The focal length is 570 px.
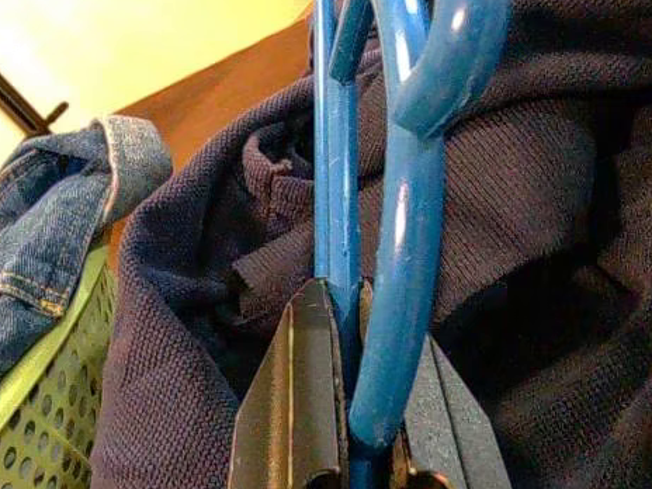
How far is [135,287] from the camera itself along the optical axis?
0.138m

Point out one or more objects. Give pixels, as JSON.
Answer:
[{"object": "blue hanger", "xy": [388, 235]}]

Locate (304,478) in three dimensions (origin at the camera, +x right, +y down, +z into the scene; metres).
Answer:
(-0.003, 0.026, 0.064)

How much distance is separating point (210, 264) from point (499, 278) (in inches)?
3.04

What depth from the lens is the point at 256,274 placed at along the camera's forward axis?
0.142 metres

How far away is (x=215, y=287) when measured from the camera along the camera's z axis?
0.149 metres

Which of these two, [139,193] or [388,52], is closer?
[388,52]

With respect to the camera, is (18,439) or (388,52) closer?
(388,52)

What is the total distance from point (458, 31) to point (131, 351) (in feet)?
0.338

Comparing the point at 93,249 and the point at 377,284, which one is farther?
the point at 93,249

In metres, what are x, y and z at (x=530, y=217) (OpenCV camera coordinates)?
(0.043, -0.006, 0.124)

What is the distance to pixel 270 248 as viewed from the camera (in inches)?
5.68

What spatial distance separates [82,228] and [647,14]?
0.668 ft

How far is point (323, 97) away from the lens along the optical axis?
0.113 meters

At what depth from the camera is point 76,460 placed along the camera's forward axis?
23.0 cm

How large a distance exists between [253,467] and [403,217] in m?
0.034

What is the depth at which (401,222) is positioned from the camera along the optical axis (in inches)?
2.40

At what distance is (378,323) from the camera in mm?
65
